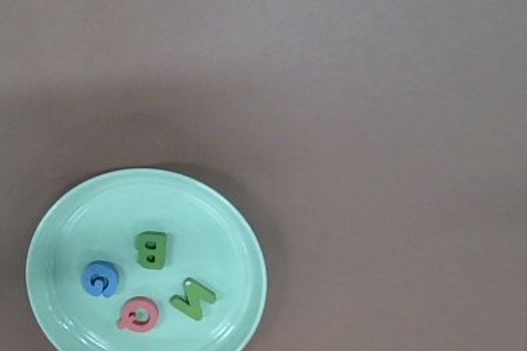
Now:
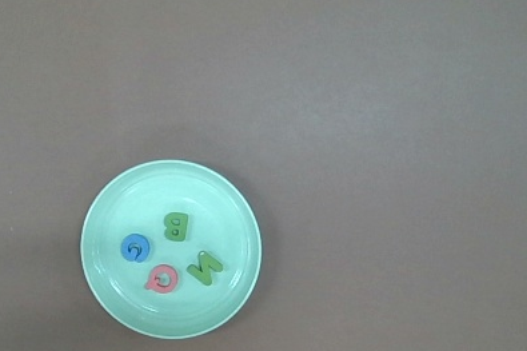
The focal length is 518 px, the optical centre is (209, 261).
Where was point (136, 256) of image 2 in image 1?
[103, 290]
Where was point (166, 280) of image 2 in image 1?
[143, 316]
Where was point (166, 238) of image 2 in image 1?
[139, 264]
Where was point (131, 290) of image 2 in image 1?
[99, 330]
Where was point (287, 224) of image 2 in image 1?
[298, 238]
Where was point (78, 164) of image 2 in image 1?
[9, 173]
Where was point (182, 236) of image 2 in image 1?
[160, 263]
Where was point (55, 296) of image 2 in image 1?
[3, 340]
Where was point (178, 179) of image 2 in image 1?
[149, 188]
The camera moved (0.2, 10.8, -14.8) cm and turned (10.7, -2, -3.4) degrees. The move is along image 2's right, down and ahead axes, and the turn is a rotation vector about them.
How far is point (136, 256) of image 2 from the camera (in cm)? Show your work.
Match in image 1: (103, 290)
Lens distortion: small
Corrected for the turn = (103, 290) rotated by (-10.7, 2, 3.4) degrees = (115, 383)
Shift in y = 383 - 256 = 127 px
Pixels from centre = 383 - 261 = 122 px
Depth = (focal length × move down - pixels from centre × move ahead) / shift = (518 × 10.8 - 122 × (-14.8)) / 127 = (5594.4 - (-1805.6)) / 127 = 7400 / 127 = 58.3 cm
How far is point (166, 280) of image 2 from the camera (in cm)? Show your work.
Match in image 1: (143, 316)
Lens distortion: small
Corrected for the turn = (143, 316) rotated by (-10.7, 2, 3.4) degrees = (153, 413)
Shift in y = 413 - 280 = 133 px
Pixels from centre = 413 - 261 = 152 px
Depth = (focal length × move down - pixels from centre × move ahead) / shift = (518 × 10.8 - 152 × (-14.8)) / 133 = (5594.4 - (-2249.6)) / 133 = 7844 / 133 = 59.0 cm
